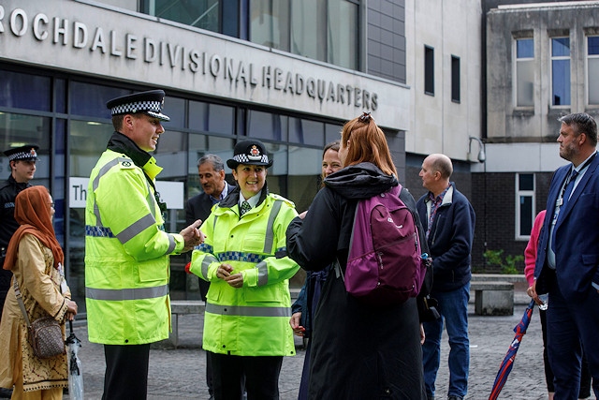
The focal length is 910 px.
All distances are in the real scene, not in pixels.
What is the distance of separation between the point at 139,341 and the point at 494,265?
23.9 metres

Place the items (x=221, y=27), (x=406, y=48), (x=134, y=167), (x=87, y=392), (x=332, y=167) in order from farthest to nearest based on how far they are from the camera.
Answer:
(x=406, y=48) → (x=221, y=27) → (x=87, y=392) → (x=332, y=167) → (x=134, y=167)

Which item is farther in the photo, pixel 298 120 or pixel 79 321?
pixel 298 120

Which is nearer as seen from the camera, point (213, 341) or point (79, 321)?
point (213, 341)

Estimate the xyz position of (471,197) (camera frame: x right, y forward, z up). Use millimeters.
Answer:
(5527, 29281, 90)

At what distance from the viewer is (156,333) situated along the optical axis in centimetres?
507

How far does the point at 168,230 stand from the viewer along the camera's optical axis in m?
15.7

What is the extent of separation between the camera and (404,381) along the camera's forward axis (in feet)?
14.1

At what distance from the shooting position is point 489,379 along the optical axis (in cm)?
902

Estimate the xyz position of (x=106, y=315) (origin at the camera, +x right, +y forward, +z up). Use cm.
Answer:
(-106, 498, -63)

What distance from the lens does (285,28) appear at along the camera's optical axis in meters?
18.8

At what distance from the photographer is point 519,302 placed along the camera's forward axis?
19.0m

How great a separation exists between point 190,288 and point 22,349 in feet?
32.3

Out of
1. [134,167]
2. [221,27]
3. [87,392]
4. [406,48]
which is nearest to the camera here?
[134,167]

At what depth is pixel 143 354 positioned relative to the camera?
199 inches

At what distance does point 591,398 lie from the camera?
8086 mm

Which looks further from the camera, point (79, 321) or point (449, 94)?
point (449, 94)

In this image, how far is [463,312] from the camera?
7875 mm

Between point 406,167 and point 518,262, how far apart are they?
5.50 meters

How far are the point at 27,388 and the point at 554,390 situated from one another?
12.7ft

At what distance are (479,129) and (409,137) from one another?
542 centimetres

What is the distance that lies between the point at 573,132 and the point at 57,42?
876 cm

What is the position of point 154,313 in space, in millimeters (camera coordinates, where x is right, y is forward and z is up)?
(-804, 5059, -630)
